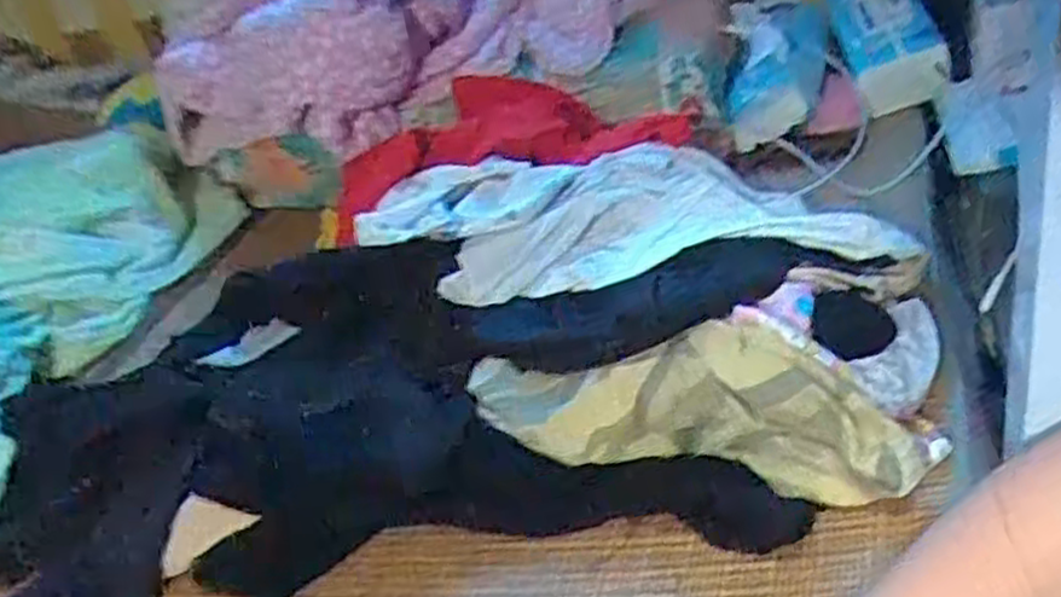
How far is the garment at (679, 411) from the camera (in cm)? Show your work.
Edges: (471, 374), (950, 447)
Physical size: about 31.3 cm
Size in pixels = sqrt((950 - 471)^2 + (447 - 374)^2) = 485 px
Focal length: about 910 px
Depth = focal length * physical size / size in pixels = 910 * 31.3 / 485 = 58.7 cm
